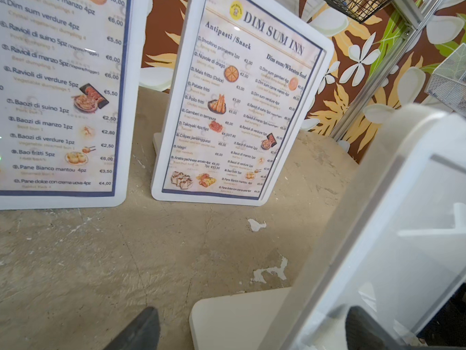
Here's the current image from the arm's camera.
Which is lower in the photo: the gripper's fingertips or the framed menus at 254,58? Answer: the gripper's fingertips
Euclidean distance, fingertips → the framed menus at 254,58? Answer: roughly 23 centimeters
